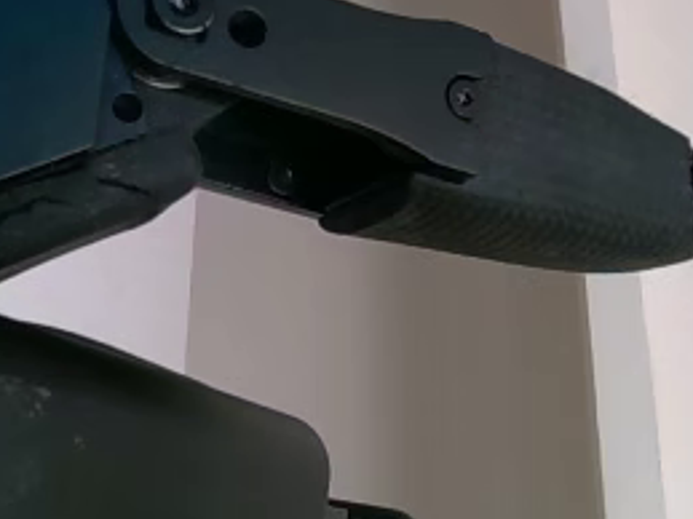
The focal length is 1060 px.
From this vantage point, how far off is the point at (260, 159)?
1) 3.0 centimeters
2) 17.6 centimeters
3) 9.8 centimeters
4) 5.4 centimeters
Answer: 3) 9.8 centimeters
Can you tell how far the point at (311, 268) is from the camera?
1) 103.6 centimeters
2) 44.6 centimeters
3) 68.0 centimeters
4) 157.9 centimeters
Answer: 3) 68.0 centimeters
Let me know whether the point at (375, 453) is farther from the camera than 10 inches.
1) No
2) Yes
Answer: 2) Yes
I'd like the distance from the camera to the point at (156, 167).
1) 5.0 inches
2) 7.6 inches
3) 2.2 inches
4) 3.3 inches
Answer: 4) 3.3 inches
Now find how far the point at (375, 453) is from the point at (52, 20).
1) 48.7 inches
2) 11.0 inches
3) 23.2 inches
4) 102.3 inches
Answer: 3) 23.2 inches
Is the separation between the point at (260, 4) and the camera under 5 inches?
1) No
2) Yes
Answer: 2) Yes
